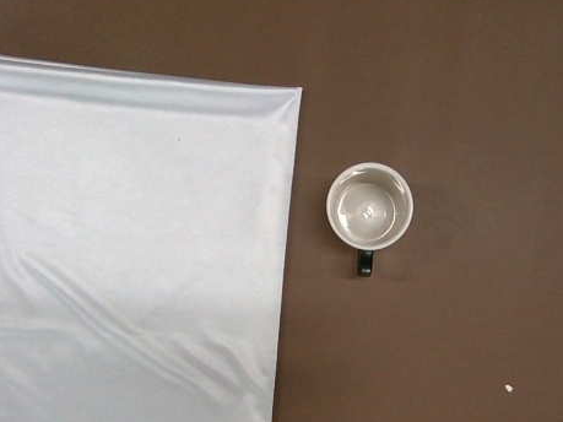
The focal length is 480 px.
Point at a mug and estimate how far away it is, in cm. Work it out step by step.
Location: (368, 200)
Endpoints: (343, 239), (396, 172)
Span in pixels = sqrt((396 - 343)**2 + (239 - 172)**2) = 85 px
Actual span ~ 11.1 cm
Depth = focal length * actual span / span in pixels = 480 * 11.1 / 85 = 62.7 cm
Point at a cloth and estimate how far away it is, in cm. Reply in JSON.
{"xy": [125, 198], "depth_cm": 61.8}
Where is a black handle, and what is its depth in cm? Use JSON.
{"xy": [366, 255], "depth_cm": 61.9}
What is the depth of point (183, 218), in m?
0.62
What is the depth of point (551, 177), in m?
0.63
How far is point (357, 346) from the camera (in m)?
0.63
